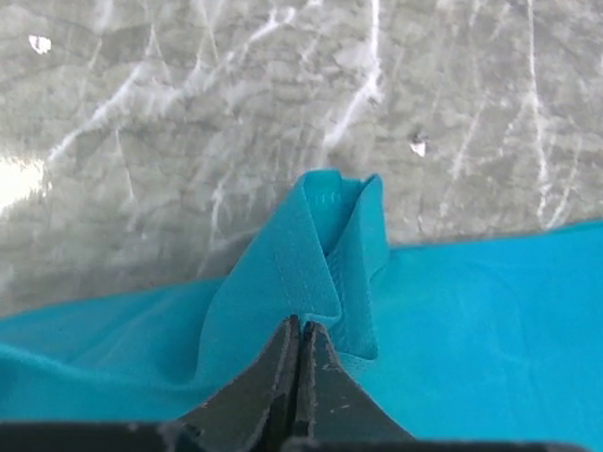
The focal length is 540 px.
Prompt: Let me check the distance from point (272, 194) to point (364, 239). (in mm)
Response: 47 millimeters

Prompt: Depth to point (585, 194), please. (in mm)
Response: 338 millimeters

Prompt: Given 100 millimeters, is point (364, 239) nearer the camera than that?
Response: No

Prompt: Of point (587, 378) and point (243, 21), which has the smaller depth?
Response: Point (243, 21)

